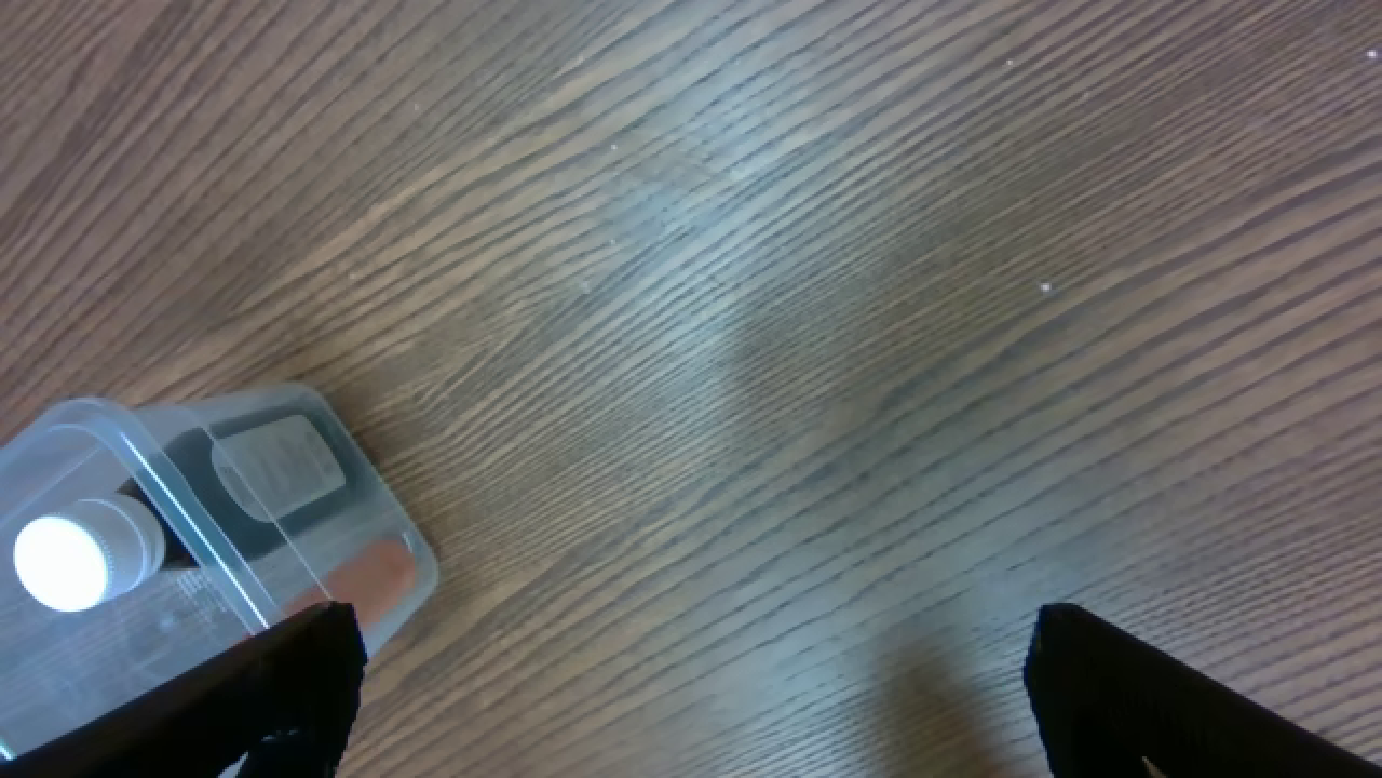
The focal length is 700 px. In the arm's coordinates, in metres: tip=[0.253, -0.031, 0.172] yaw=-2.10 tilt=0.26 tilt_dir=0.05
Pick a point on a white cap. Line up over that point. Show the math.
White cap: pixel (89, 550)
Where the gripper would land: (755, 377)
Error right in the image ≈ -0.183 m
Error up in the image ≈ -0.035 m
Image right, in the arm's axes = (cos(yaw), sin(yaw)) = (cos(-2.10), sin(-2.10)) = (-0.505, -0.863)
Image up, in the arm's axes = (-sin(yaw), cos(yaw)) = (0.863, -0.505)
Move = error right * image right + error up * image up = -0.183 * (-0.505, -0.863) + (-0.035) * (0.863, -0.505) = (0.062, 0.176) m
New position = tip + move = (0.253, -0.031) + (0.062, 0.176) = (0.315, 0.145) m
Length of the move = sqrt(0.062^2 + 0.176^2) = 0.187 m
Lined up before moving (within 0.02 m)? 0.187 >= 0.02, so no
